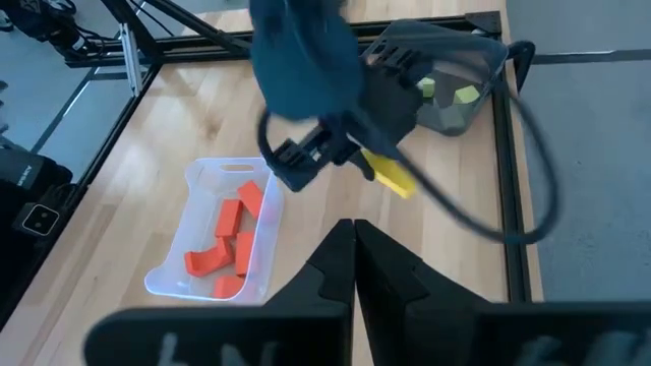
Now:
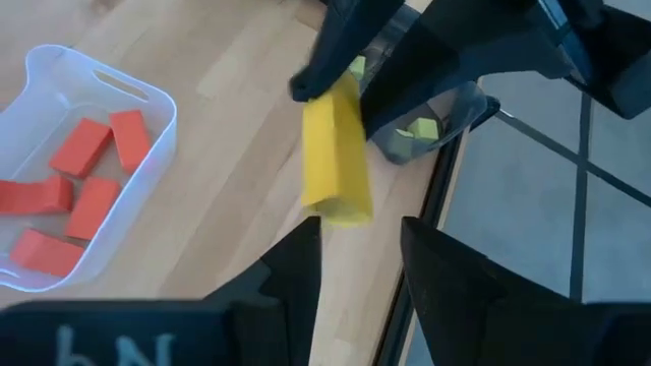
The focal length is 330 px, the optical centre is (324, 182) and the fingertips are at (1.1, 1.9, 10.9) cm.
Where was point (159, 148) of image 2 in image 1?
[270, 199]
